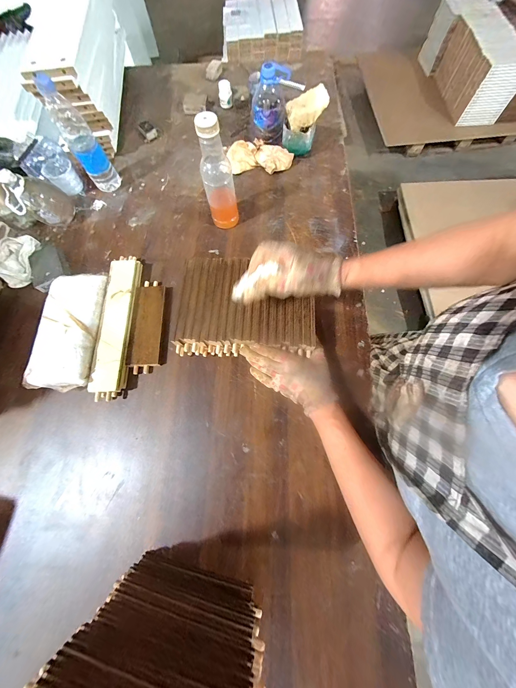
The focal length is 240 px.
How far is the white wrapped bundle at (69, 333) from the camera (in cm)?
47.2
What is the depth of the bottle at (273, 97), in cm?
61.7
